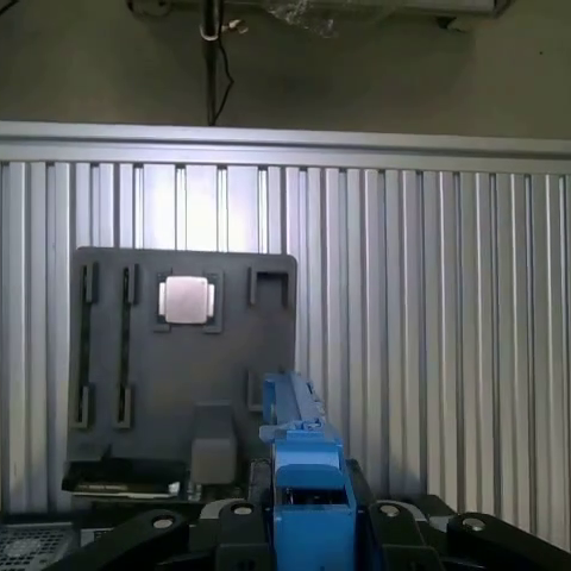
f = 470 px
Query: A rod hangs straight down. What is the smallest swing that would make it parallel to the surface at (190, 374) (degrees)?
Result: 89
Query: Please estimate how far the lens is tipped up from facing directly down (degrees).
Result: 10
